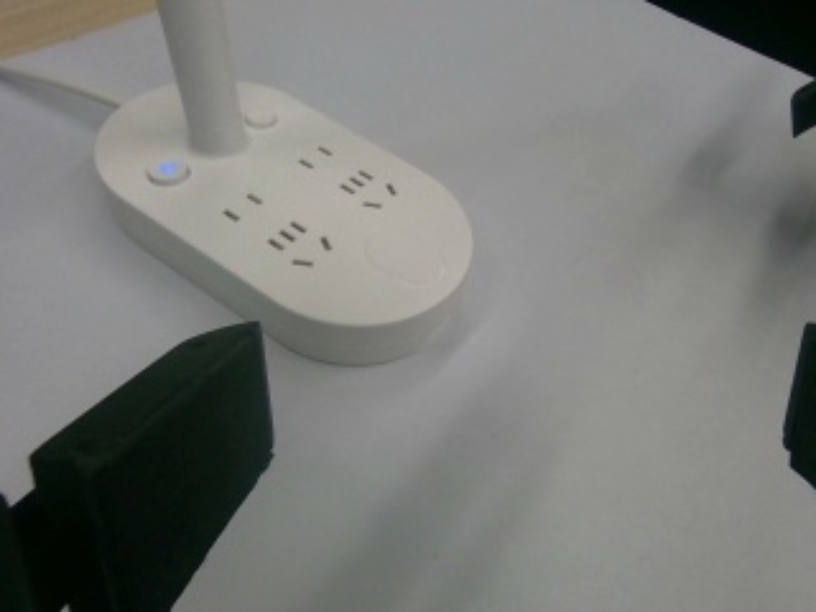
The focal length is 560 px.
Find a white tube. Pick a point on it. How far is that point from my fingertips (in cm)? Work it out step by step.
Where the fingertips would meet: at (524, 343), depth ≈ 11.4 cm
White tube: at (192, 31), depth ≈ 19.9 cm
Ahead = object depth − fingertip depth = 19.9 − 11.4 = 8.5 cm
Right of the fingertips ≈ -11.3 cm
Down from the fingertips ≈ -10.7 cm
Straight-line distance = √(ahead² + right² + down²) = √(8.5² + (-11.3)² + (-10.7)²) = 17.7 cm
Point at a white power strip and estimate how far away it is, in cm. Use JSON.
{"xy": [312, 230], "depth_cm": 22.9}
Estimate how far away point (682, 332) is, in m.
0.277
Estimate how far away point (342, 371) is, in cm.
22.8
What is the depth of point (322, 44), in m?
0.362
